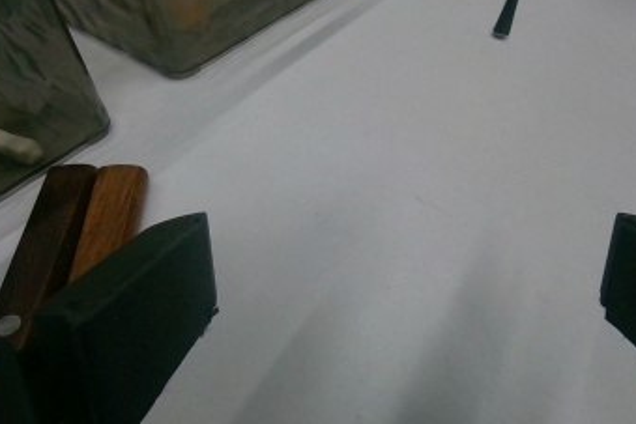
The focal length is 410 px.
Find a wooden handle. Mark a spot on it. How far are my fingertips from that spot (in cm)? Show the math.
Where the fingertips would meet: at (405, 226), depth ≈ 11.4 cm
Wooden handle: at (38, 269), depth ≈ 12.1 cm
Forward = object depth - fingertip depth = 12.1 - 11.4 = 0.7 cm
Right of the fingertips ≈ -10.9 cm
Down from the fingertips ≈ 1.3 cm
Straight-line distance = √(forward² + right² + down²) = √(0.7² + (-10.9)² + 1.3²) = 11.0 cm
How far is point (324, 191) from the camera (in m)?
0.166
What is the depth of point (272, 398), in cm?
11.6
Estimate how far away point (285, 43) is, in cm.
22.7
